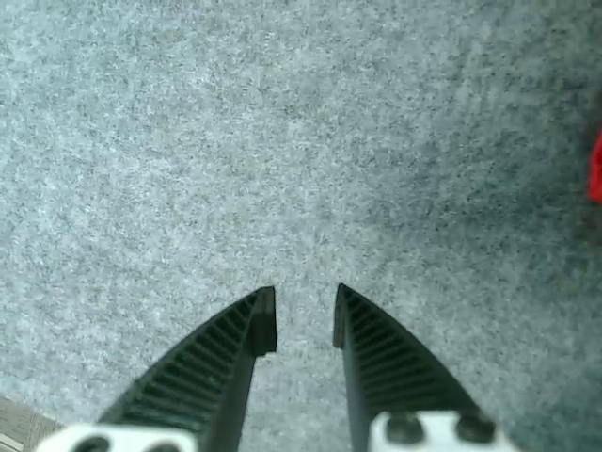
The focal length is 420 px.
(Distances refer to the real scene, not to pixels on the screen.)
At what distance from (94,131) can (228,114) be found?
0.070 metres

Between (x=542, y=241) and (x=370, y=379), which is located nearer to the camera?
(x=370, y=379)

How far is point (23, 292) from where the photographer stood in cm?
23.2

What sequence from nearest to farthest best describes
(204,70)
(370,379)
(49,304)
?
(370,379)
(204,70)
(49,304)

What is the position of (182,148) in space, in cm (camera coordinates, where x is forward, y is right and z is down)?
(20.3, -5.5, -3.7)

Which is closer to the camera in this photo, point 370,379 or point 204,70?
point 370,379

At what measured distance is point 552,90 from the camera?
0.552 feet

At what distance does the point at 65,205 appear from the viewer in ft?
0.722

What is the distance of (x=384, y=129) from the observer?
0.183 metres

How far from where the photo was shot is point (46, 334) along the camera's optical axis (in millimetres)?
232

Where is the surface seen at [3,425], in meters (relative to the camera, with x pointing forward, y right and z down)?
(1.061, -0.746, 0.499)

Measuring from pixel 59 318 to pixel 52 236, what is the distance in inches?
1.75

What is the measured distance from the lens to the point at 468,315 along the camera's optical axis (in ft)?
0.607

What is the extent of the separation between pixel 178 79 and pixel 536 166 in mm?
161

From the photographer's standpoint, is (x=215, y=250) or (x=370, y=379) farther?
(x=215, y=250)

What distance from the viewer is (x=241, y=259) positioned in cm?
20.4

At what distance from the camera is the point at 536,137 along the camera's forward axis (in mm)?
172

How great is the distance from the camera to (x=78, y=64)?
208 millimetres

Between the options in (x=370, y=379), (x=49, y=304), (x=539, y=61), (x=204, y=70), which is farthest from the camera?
(x=49, y=304)

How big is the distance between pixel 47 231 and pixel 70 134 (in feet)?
0.173

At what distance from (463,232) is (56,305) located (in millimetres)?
209

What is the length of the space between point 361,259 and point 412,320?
35 mm

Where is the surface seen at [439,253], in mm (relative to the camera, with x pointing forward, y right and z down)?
(185, 61, 12)
